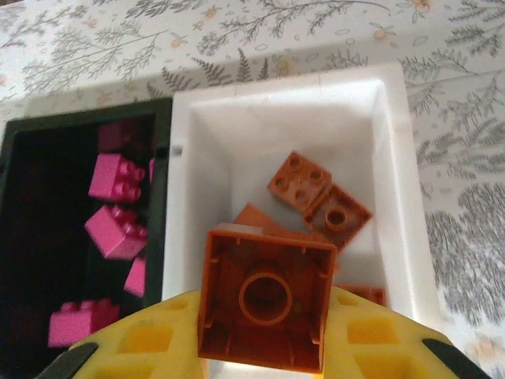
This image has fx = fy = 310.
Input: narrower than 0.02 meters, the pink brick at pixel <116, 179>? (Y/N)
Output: N
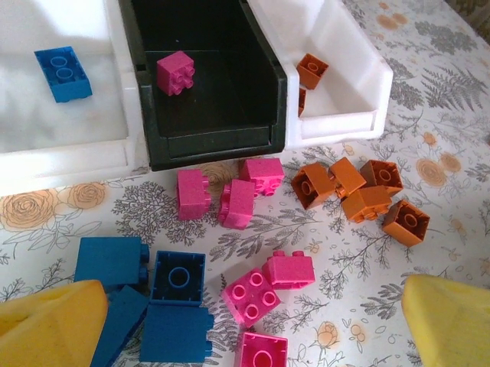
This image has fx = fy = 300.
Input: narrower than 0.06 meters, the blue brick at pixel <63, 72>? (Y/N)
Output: Y
